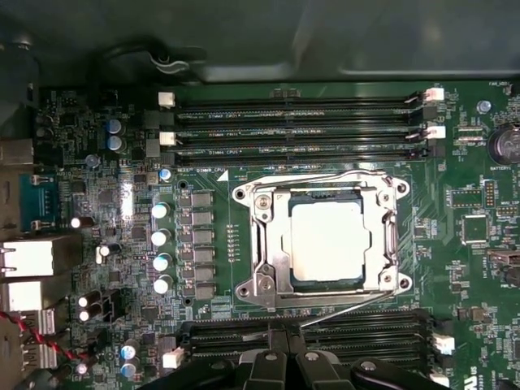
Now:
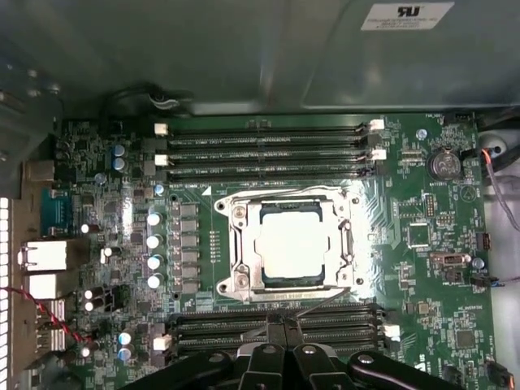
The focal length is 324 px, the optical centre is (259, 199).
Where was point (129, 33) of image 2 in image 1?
out of view
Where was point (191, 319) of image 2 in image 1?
[206, 329]
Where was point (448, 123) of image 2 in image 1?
[516, 93]
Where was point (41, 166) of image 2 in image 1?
[17, 147]
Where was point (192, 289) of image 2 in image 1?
[206, 294]
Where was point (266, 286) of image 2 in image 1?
[295, 290]
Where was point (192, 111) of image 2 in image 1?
[205, 77]
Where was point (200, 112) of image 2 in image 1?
[214, 78]
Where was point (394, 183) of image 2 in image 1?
[448, 166]
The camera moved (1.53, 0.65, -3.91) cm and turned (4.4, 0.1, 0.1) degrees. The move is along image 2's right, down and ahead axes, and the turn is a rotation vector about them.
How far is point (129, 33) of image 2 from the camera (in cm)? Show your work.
Match in image 1: out of view, so can't triangulate
Depth by eye ≈ 13.3 cm
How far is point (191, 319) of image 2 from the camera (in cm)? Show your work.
Match in image 1: (206, 329)
Lens distortion: small
With the camera's turn undone = (206, 329) rotated by (-4.4, -0.1, -0.1) degrees = (204, 359)
Shift in y = 359 − 319 = 40 px
Pixels from centre = 359 − 199 = 160 px
Depth = (focal length × move down − pixels from centre × move ahead) / shift = (324 × 0.65 − 160 × (-3.91)) / 40 = (210.6 − (-625.6)) / 40 = 836.2 / 40 = 20.9 cm
